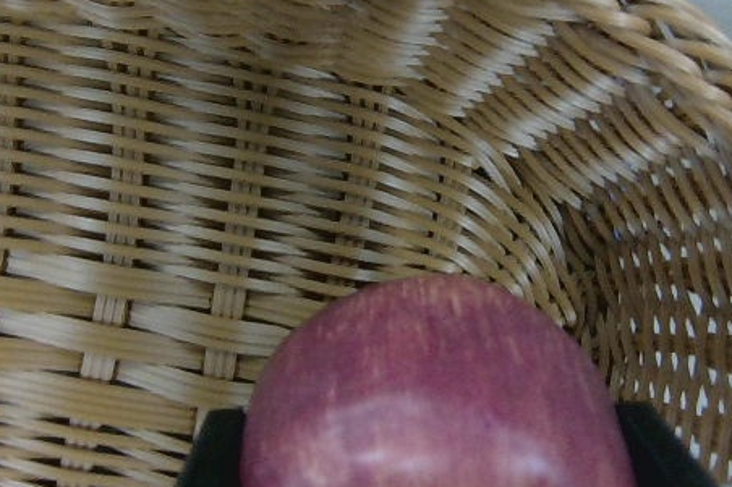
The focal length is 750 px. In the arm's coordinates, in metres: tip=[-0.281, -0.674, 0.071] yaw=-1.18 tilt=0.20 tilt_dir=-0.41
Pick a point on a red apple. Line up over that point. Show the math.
Red apple: pixel (429, 416)
Spot straight below the gripper: (426, 435)
Offset right in the picture ~ -0.003 m
Offset up in the picture ~ 0.010 m
Picture right, in the arm's axes = (cos(yaw), sin(yaw)) = (cos(-1.18), sin(-1.18)) = (0.381, -0.925)
Picture up, in the arm's axes = (-sin(yaw), cos(yaw)) = (0.925, 0.381)
Move = offset right * picture right + offset up * picture up = -0.003 * (0.381, -0.925) + 0.010 * (0.925, 0.381) = (0.008, 0.007) m
New position = tip + move = (-0.281, -0.674) + (0.008, 0.007) = (-0.273, -0.667) m
Distance to move = sqrt(0.008**2 + 0.007**2) = 0.011 m
Lined up before moving (within 0.02 m)? 0.011 < 0.02, so yes
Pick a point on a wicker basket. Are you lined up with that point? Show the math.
Wicker basket: pixel (200, 75)
Spot straight below the gripper: (426, 435)
Offset right in the picture ~ -0.050 m
Offset up in the picture ~ 0.086 m
Picture right, in the arm's axes = (cos(yaw), sin(yaw)) = (cos(-1.18), sin(-1.18)) = (0.381, -0.925)
Picture up, in the arm's axes = (-sin(yaw), cos(yaw)) = (0.925, 0.381)
Move = offset right * picture right + offset up * picture up = -0.050 * (0.381, -0.925) + 0.086 * (0.925, 0.381) = (0.060, 0.079) m
New position = tip + move = (-0.281, -0.674) + (0.060, 0.079) = (-0.221, -0.595) m
Distance to move = sqrt(0.060**2 + 0.079**2) = 0.099 m
Lined up (within 0.02 m)? 0.099 >= 0.02, so no
